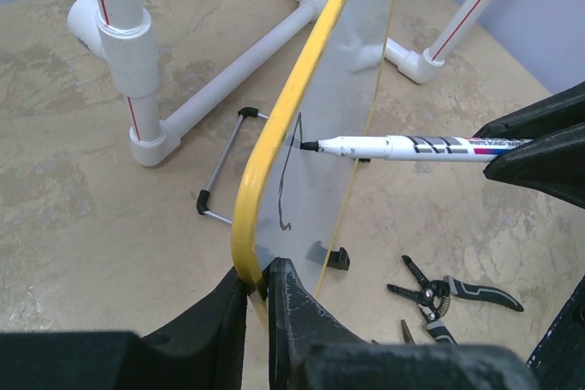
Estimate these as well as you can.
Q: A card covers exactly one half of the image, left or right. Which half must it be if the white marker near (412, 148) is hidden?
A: right
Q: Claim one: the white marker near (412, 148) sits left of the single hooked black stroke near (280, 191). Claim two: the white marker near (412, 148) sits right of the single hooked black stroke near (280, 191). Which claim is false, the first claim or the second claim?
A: the first claim
